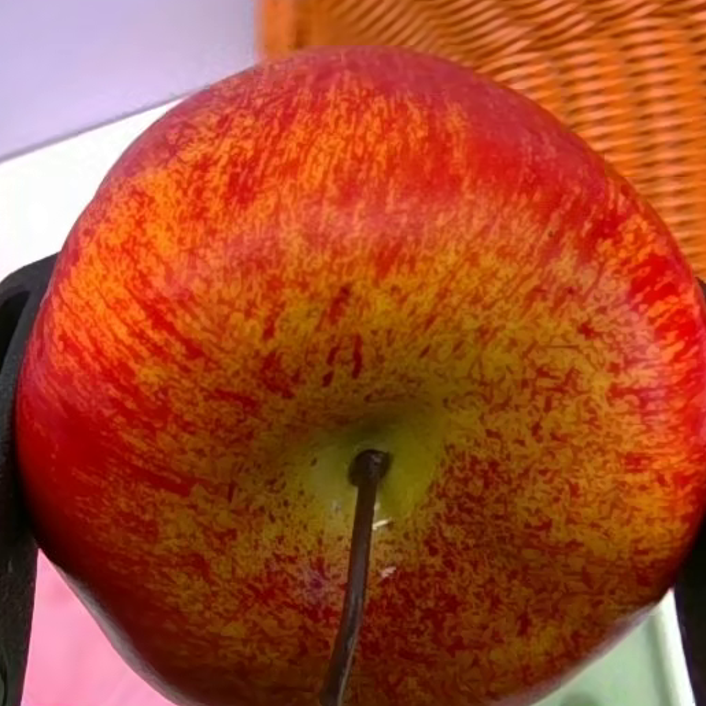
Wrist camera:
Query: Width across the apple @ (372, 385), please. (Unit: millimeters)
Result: Maybe 67 mm.
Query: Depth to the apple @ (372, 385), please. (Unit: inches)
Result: The camera is 3.0 in from the apple @ (372, 385).
